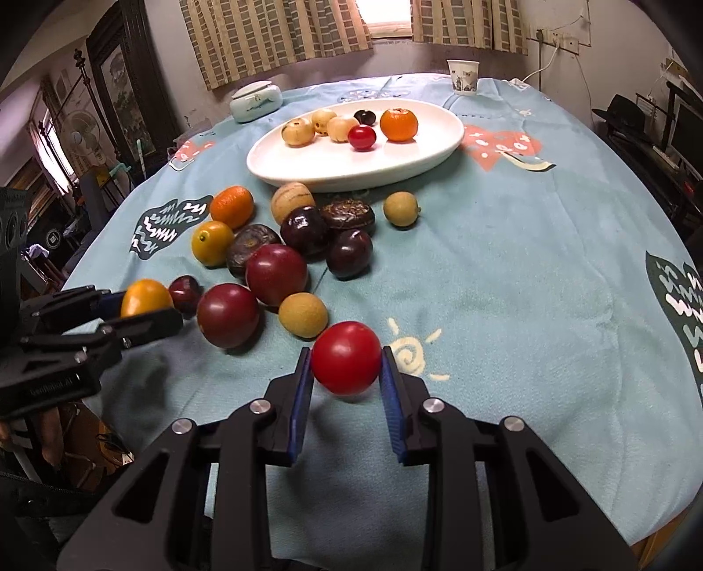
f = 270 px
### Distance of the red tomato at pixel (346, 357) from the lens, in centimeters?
10.1cm.

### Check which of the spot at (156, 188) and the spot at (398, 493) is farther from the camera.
The spot at (156, 188).

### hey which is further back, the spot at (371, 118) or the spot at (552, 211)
The spot at (371, 118).

